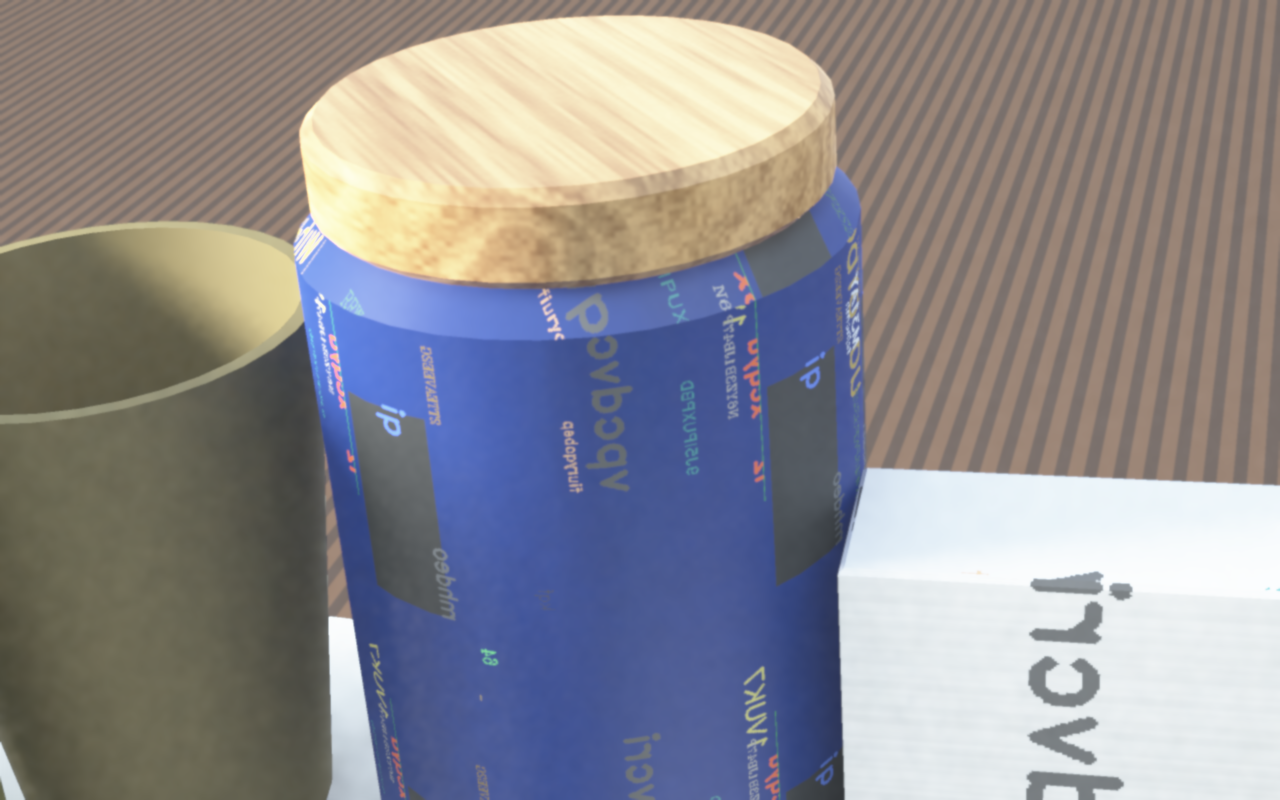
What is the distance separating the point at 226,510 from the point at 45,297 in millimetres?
76

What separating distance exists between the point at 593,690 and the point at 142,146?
2456 mm

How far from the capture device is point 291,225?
237.8 centimetres

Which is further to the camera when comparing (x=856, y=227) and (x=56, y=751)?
(x=56, y=751)

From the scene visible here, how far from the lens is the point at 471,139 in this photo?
0.971 feet

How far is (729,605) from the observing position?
30.7 cm

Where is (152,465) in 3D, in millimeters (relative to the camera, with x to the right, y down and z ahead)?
(-79, 11, 336)

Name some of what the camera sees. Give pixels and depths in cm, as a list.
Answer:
- jar [590, 407]: 28.6 cm

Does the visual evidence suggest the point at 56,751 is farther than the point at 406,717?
Yes

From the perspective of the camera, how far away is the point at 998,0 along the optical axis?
9.676ft

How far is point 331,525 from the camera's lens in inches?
69.50

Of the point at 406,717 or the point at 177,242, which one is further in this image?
the point at 177,242

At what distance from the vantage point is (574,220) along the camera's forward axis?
0.28 m

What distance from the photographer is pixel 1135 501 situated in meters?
0.31

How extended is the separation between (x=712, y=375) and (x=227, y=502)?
0.330 ft

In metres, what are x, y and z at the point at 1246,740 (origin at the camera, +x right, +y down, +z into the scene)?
(0.088, 0.049, 0.301)

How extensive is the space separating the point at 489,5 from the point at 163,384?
9.068 ft

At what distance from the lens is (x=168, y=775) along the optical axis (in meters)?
0.37
